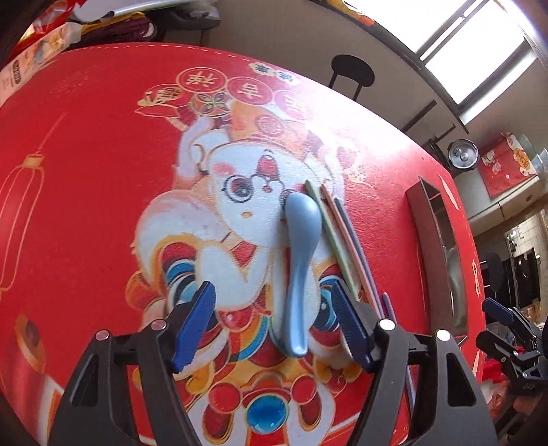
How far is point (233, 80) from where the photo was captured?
255 millimetres

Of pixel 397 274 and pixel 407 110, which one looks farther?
pixel 407 110

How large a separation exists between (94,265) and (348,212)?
25.2cm

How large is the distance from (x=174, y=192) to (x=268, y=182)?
3.49 inches

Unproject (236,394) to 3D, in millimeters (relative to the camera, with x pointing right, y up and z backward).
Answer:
(-26, -121, -118)

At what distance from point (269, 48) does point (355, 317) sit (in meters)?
1.163

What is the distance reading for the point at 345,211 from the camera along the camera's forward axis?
0.218 meters

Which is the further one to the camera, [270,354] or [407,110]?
[407,110]

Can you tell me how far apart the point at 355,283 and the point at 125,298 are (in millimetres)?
202

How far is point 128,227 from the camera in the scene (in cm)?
13.5

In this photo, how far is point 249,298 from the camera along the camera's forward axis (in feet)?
0.499

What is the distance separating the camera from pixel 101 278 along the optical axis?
112mm

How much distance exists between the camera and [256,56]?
2.666 ft

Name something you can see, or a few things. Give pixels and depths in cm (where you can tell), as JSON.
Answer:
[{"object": "green chopstick", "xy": [331, 237], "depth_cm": 20.0}, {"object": "blue spoon", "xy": [300, 261], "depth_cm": 17.0}, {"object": "metal tray", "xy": [432, 247], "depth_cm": 25.0}, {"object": "desk", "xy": [86, 172]}]

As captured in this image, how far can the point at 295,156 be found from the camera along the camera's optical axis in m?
0.231

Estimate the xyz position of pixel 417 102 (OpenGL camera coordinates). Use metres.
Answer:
(0.954, 0.826, -0.955)

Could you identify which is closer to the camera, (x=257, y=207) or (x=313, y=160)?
(x=257, y=207)

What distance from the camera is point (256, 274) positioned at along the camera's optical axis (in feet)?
0.531
